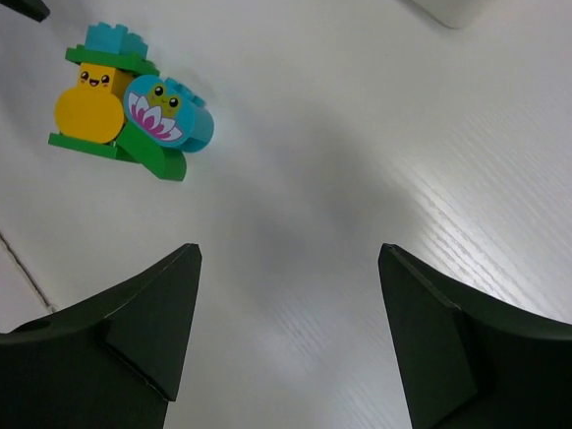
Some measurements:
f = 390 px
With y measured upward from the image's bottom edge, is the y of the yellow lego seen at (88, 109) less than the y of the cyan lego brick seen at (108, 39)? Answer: Yes
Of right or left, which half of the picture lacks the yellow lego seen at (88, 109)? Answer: Right
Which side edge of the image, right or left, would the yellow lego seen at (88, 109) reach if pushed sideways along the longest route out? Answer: Right
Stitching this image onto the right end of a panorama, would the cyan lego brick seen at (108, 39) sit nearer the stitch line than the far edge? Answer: Yes
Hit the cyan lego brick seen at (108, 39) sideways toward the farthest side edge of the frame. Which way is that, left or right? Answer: Right
